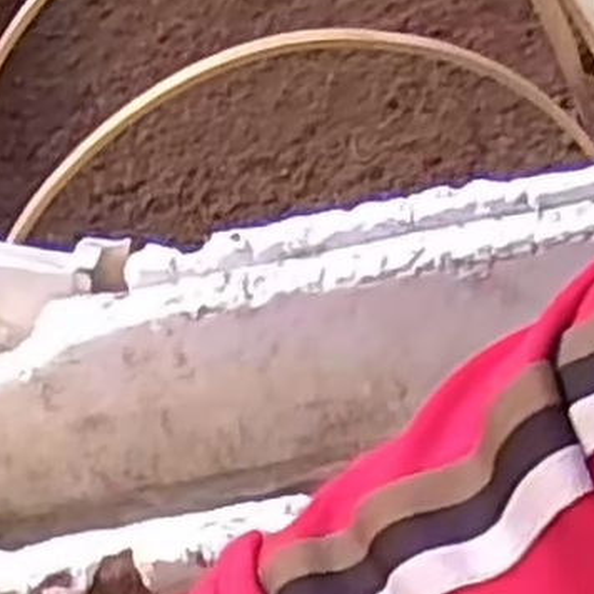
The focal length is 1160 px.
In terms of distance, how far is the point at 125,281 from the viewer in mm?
508

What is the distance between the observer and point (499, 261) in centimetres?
49.7

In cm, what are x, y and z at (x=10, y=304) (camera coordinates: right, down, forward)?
(-13.1, 0.3, 53.2)

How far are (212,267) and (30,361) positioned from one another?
8.9 cm

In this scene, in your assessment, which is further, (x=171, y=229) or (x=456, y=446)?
(x=171, y=229)

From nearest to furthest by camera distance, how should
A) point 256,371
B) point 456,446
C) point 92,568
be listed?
point 456,446 → point 92,568 → point 256,371

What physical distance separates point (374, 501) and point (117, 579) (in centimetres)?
22.4

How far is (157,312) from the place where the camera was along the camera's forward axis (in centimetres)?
49.3

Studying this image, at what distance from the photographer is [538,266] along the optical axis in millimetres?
500

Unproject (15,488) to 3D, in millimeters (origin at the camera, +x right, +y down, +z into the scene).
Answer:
(-131, 89, 546)

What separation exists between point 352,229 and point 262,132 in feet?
0.757

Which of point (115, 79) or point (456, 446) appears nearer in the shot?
point (456, 446)

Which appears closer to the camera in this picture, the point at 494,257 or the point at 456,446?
the point at 456,446

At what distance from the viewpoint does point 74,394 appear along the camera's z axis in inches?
20.10

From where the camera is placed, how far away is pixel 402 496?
274 mm

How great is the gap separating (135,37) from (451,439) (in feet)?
2.117

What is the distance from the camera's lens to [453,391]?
0.953 ft

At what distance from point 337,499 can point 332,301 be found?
0.686ft

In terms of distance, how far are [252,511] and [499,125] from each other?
11.62 inches

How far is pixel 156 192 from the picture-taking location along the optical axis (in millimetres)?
693

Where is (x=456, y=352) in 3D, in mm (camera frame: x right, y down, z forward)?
(73, 25, 538)

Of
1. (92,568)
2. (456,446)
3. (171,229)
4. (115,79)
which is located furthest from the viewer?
(115,79)

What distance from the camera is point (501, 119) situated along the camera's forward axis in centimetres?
66.9
